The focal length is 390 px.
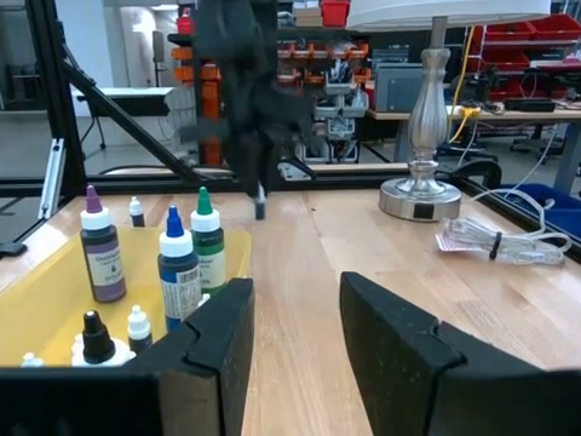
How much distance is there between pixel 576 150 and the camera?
2710mm

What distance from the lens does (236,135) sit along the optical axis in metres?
0.433

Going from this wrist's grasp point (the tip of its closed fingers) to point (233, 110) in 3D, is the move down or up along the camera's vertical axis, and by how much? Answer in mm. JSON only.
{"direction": "up", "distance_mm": 138}

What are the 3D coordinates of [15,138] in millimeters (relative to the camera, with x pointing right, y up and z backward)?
(-2872, 828, -3836)

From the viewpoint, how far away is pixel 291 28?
2.022 meters

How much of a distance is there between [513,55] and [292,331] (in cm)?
384.6

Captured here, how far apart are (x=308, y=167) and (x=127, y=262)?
438 millimetres

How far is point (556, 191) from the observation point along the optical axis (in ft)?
8.516

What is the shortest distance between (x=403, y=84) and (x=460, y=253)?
6.276ft

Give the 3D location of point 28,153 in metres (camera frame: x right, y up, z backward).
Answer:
(-2.334, 0.577, -3.286)

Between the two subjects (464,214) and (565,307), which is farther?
(464,214)

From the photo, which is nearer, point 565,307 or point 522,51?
point 565,307

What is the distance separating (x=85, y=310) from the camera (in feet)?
1.232

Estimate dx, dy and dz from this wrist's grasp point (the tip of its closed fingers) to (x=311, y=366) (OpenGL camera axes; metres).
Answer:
(0.015, -0.102, -0.211)

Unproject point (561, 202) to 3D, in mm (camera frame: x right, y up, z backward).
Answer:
(1682, 94, -2561)

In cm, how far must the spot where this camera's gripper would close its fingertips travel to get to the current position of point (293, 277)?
34.5

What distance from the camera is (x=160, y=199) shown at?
2.271 ft

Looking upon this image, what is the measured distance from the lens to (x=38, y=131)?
4.178m

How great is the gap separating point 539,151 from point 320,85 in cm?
266.7

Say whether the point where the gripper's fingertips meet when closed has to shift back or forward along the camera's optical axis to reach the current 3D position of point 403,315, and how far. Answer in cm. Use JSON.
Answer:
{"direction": "back", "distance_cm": 3.1}

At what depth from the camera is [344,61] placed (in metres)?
2.143

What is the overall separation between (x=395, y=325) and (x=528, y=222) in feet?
1.952

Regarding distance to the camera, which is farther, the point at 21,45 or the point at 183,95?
the point at 21,45

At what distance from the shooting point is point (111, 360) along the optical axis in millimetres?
181

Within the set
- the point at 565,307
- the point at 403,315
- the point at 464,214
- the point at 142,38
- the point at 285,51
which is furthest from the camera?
the point at 142,38

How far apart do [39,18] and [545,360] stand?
0.791 meters

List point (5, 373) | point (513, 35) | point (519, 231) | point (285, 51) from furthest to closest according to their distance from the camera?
1. point (513, 35)
2. point (285, 51)
3. point (519, 231)
4. point (5, 373)
